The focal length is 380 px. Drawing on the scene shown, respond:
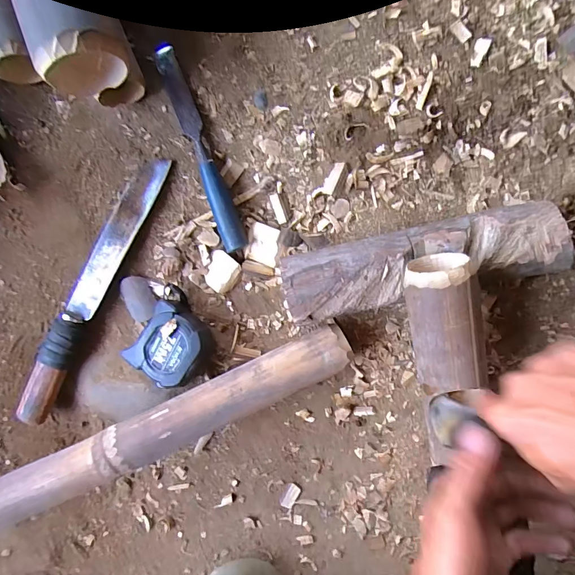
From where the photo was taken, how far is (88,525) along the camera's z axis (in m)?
0.488

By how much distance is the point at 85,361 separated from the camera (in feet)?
1.508

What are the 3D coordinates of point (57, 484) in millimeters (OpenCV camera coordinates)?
(-223, 192, 365)

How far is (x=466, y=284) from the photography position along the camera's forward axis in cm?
31.1

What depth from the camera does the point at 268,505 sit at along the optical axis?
45.8 centimetres

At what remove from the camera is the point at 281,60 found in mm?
402

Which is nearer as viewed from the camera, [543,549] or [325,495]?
[543,549]

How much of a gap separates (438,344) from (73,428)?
44.6 cm

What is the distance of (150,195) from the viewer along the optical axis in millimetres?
431

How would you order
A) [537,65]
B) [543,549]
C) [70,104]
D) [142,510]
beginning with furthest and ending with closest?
[142,510], [70,104], [537,65], [543,549]

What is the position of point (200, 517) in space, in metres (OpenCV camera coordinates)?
(-0.109, 0.288, 0.470)

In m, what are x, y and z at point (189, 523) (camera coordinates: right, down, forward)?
(-0.123, 0.297, 0.473)

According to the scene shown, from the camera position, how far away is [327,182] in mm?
409

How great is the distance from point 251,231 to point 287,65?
181 millimetres

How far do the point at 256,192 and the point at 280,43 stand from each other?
15.7 cm

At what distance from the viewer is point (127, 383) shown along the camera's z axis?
45.0 centimetres

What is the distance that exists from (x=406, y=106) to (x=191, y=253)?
285 millimetres

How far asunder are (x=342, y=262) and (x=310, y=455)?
0.241m

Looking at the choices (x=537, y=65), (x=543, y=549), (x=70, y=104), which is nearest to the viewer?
(x=543, y=549)

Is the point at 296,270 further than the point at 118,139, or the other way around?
the point at 118,139

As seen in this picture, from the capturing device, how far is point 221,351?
44.3cm

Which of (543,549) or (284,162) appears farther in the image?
(284,162)

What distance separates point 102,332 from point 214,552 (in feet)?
1.014
